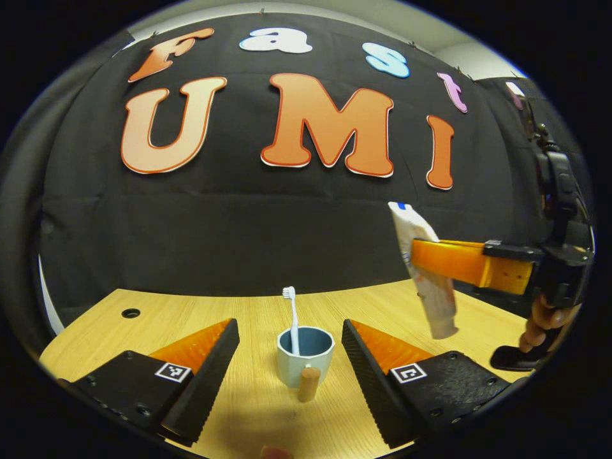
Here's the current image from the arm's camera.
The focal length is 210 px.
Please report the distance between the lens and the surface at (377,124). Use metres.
0.502 meters
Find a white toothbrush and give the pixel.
(296,338)
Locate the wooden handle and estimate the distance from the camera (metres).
(308,384), 0.177 meters
